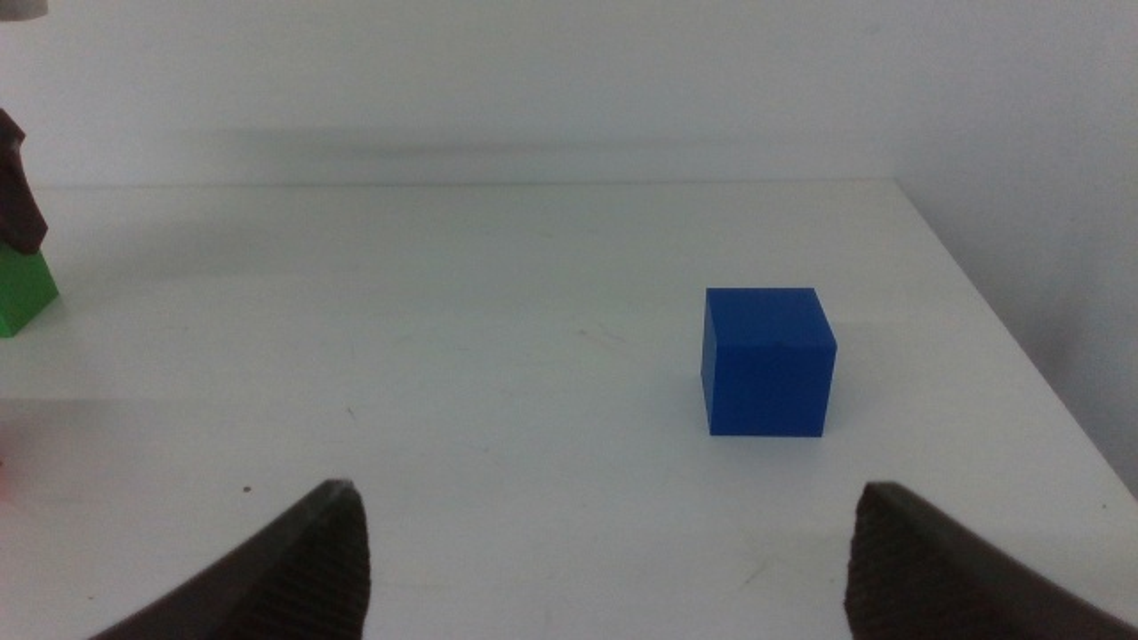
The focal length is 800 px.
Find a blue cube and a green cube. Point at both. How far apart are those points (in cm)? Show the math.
Blue cube: pixel (769, 336), depth ≈ 35.0 cm
Green cube: pixel (29, 290), depth ≈ 47.4 cm
Offset in the image plane ≈ 40.5 cm
Depth offset = 47.4 - 35.0 = 12.4 cm
Distance = √(offset in the image plane² + depth offset²) = √(40.5² + 12.4²) = 42.4 cm
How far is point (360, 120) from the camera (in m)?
0.617
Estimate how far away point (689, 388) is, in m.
0.406
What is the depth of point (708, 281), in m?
0.499
